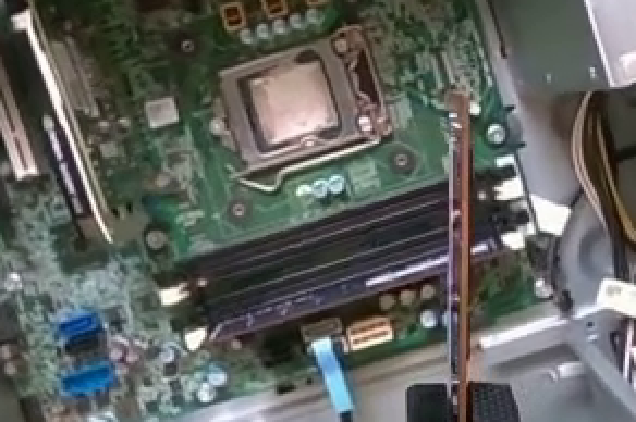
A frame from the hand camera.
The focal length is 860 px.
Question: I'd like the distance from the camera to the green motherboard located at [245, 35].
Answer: 36.9 centimeters

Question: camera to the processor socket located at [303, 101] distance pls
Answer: 37.4 centimeters

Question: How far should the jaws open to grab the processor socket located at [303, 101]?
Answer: 4.6 centimeters

